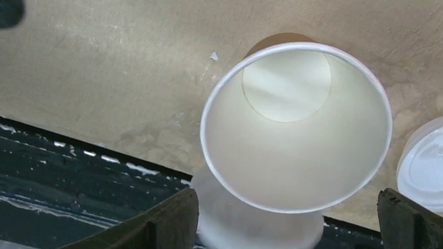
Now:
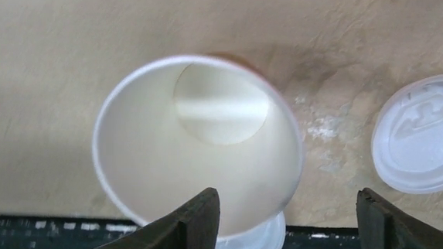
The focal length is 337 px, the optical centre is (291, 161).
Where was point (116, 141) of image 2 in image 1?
[222, 98]
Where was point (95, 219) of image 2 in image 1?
[118, 153]
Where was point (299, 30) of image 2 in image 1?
[378, 39]
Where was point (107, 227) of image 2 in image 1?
[127, 165]
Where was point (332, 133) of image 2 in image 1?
hidden
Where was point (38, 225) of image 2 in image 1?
[56, 143]
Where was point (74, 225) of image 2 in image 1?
[94, 154]
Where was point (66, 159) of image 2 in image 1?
[112, 88]
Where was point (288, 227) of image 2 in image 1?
hidden
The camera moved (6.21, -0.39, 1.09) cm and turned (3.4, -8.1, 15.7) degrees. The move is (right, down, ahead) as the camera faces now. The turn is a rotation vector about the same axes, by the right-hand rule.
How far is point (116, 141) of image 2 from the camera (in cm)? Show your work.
In image 1: (222, 98)
Lens distortion: small
With the camera's turn undone = (222, 98) rotated by (-3.4, 8.1, -15.7) degrees = (259, 133)
Parallax in x = 259 - 116 = 143 px
Pixels from centre = 259 - 291 = -32 px
Depth = (focal length × move right - pixels from centre × move ahead) / parallax = (337 × 6.21 - (-32) × 1.09) / 143 = (2092.77 - (-34.88)) / 143 = 2127.65 / 143 = 14.9 cm
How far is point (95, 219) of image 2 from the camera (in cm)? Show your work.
In image 1: (118, 153)
Lens distortion: small
With the camera's turn undone = (118, 153) rotated by (-3.4, 8.1, -15.7) degrees = (180, 211)
Parallax in x = 180 - 95 = 85 px
Pixels from centre = 180 - 291 = -111 px
Depth = (focal length × move right - pixels from centre × move ahead) / parallax = (337 × 6.21 - (-111) × 1.09) / 85 = (2092.77 - (-120.99)) / 85 = 2213.76 / 85 = 26.0 cm
